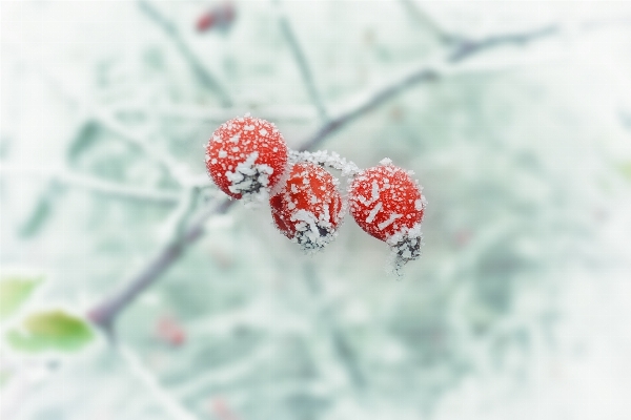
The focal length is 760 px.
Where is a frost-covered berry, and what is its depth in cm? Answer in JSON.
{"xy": [389, 208], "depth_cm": 10.6}
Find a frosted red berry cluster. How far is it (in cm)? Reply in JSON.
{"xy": [316, 189], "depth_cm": 10.3}
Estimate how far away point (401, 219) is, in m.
0.11
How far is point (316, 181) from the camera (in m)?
0.10
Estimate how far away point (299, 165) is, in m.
0.11
